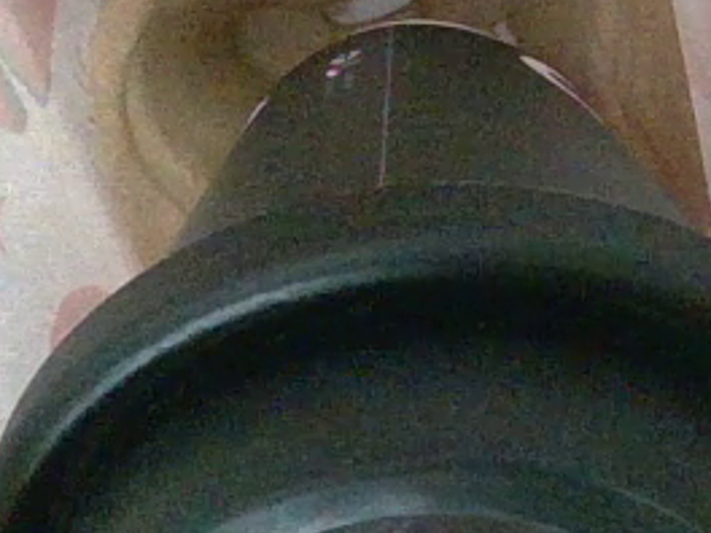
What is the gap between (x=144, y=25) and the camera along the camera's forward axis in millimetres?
184

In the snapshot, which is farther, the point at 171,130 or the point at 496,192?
the point at 171,130

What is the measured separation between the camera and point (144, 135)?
19.1cm

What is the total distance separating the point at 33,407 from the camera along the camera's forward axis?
0.269 ft

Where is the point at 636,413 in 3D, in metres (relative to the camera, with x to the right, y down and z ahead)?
(0.020, 0.010, 0.072)

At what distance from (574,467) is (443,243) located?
0.018 meters

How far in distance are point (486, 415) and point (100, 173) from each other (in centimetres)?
13.5

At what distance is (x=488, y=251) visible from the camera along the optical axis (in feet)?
0.245

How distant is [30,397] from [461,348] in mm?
34

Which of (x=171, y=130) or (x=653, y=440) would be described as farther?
(x=171, y=130)

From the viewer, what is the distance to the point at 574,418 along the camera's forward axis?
0.230 ft

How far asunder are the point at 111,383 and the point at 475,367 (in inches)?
1.07

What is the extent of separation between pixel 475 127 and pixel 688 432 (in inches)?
1.91

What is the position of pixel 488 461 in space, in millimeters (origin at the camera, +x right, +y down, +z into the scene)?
(9, 13, 66)

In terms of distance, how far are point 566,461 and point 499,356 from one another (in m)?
0.010

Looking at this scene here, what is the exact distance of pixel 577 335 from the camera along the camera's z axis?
0.251 feet

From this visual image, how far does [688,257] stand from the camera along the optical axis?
77 mm

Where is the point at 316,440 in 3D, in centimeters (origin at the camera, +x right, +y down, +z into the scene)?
(-0.2, 1.2, 7.0)

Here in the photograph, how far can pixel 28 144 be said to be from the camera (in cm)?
17.6

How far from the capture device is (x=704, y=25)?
0.507 feet
